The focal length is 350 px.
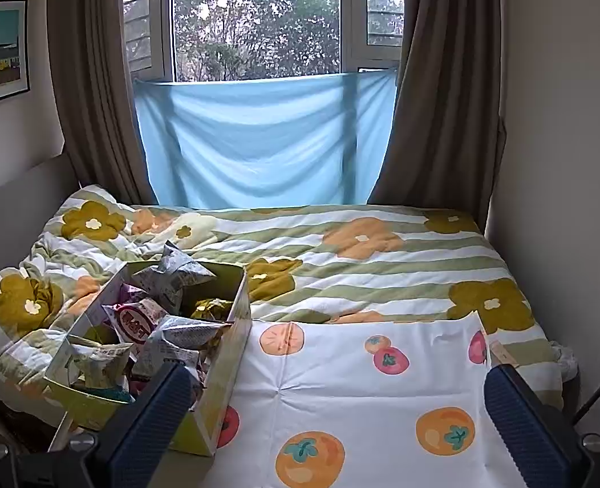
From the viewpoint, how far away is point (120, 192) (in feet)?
5.210

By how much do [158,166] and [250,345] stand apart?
1409mm

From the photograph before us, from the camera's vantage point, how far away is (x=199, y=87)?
1.509m

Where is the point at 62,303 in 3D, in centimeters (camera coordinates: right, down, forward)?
(-77.1, 17.5, 92.3)

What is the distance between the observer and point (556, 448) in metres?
0.060

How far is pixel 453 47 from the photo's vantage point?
116.7 cm

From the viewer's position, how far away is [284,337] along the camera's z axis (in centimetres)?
58.4

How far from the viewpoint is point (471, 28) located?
1.107 metres

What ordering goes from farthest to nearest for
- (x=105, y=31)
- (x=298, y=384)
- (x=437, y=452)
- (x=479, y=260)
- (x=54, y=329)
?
(x=105, y=31) → (x=479, y=260) → (x=54, y=329) → (x=298, y=384) → (x=437, y=452)

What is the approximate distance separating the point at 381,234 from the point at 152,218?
38.33 inches

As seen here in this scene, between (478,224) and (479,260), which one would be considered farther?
(478,224)

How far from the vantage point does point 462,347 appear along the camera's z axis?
51.6cm

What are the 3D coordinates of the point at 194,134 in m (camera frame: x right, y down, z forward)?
(-0.527, -0.539, 1.615)

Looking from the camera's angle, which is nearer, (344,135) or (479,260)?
(479,260)

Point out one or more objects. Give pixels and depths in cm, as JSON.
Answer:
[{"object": "fruit-print cloth", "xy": [363, 427], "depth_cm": 41.4}]

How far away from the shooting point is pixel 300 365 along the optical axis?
52.4cm

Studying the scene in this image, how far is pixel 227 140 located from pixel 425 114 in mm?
916

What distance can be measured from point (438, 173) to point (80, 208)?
5.101ft
